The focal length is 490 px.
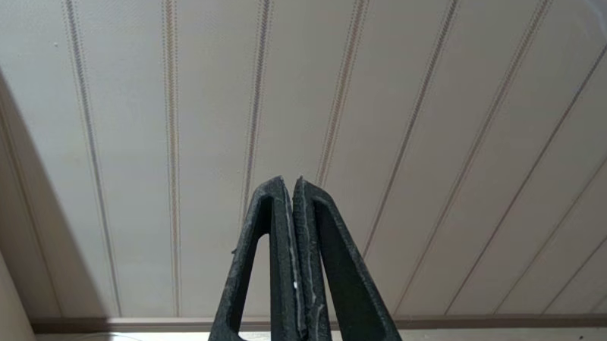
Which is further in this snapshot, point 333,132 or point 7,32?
point 333,132

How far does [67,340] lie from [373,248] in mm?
756

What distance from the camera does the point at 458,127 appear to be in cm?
87.4

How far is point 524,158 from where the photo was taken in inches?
36.85

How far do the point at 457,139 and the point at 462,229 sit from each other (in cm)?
25.2

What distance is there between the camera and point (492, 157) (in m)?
0.926

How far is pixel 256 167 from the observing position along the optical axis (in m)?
0.890

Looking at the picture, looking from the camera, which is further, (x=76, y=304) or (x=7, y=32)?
(x=76, y=304)

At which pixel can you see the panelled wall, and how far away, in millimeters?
[441,126], 871 millimeters

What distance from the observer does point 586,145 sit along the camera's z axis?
92.5 cm

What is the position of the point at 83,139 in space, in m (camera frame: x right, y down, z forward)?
(-0.372, -0.053, 0.799)

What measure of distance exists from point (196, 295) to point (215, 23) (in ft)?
2.206

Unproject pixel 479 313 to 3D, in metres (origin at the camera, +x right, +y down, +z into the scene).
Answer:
(0.453, 0.372, 1.298)

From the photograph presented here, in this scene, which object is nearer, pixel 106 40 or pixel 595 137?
pixel 106 40

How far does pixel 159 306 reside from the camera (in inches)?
44.79

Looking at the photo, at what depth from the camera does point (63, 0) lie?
651mm

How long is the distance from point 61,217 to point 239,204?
34.9 centimetres

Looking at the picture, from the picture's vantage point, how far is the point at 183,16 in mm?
691
